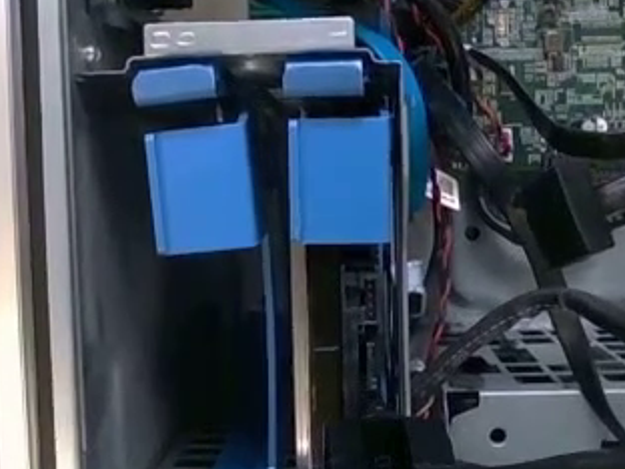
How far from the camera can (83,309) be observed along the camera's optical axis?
0.18m

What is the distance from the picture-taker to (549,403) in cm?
22.3

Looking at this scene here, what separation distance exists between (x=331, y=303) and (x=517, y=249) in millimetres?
155

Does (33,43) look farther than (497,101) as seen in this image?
No

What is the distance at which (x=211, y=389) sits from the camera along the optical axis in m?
0.27

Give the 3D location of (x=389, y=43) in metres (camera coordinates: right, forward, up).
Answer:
(0.021, 0.209, 0.051)

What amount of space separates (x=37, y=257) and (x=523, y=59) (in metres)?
0.20

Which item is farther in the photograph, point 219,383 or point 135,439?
point 219,383

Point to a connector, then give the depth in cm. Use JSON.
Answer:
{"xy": [571, 203], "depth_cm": 11.7}

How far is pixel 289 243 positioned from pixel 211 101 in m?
0.04

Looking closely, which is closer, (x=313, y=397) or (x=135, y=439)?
(x=313, y=397)

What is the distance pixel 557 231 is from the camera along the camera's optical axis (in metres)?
0.12

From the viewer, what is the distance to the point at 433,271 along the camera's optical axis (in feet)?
0.78

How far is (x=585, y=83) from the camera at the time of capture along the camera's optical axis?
0.952 feet

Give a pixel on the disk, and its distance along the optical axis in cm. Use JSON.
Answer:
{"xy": [351, 317], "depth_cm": 17.2}

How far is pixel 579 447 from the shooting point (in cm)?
22.5

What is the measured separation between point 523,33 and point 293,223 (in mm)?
165

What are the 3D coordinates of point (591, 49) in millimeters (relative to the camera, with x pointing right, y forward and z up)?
(103, 289, 69)

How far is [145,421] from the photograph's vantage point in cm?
21.9
